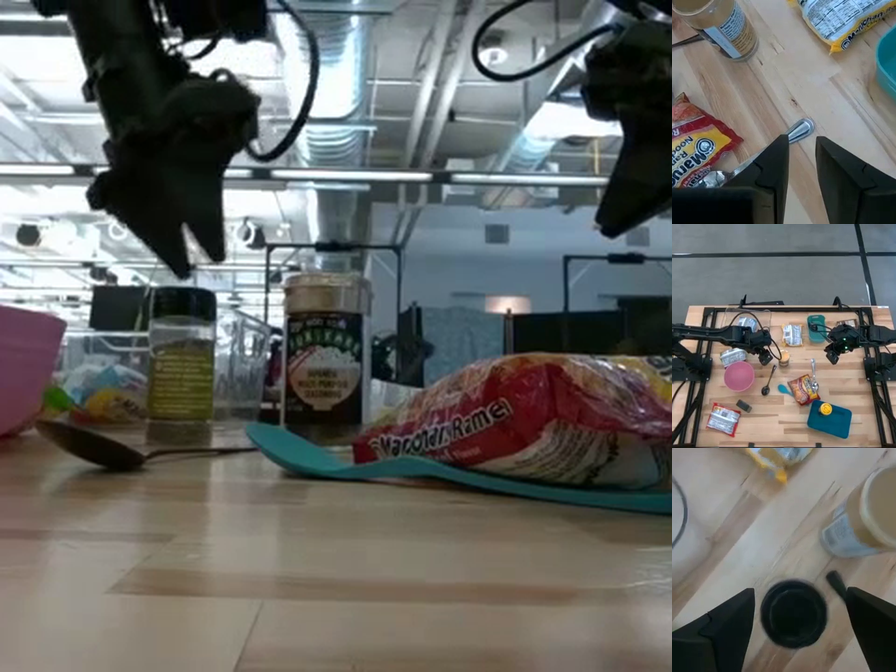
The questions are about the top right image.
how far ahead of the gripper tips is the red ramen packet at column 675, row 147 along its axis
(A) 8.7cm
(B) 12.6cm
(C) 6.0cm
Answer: B
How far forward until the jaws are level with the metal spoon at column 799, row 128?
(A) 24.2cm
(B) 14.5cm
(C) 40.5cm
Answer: B
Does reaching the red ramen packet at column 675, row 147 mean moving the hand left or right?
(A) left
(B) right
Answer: A
